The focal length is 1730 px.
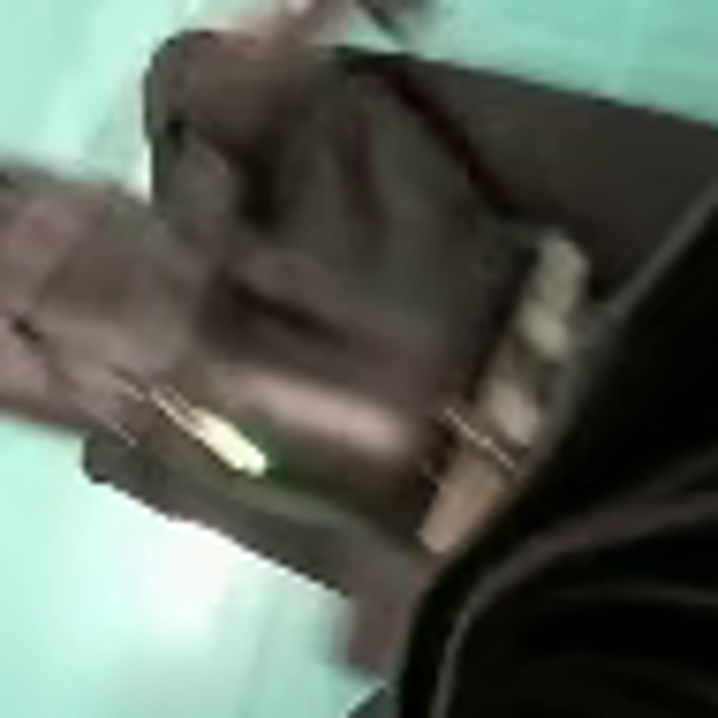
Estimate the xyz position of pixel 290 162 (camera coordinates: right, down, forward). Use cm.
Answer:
(-1.7, -4.9, 43.5)

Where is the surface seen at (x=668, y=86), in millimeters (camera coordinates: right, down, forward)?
(94, -82, 531)

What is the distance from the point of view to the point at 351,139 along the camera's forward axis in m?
0.435

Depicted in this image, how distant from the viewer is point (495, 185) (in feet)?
1.450

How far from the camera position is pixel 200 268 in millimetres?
424

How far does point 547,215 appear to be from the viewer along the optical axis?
17.20 inches

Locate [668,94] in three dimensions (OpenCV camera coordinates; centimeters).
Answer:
(9.4, -8.0, 53.1)

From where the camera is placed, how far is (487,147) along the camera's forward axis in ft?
1.461

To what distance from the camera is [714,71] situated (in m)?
0.519

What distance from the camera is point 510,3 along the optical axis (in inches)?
22.72

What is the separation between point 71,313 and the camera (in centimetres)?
43.1

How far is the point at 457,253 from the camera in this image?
16.60 inches
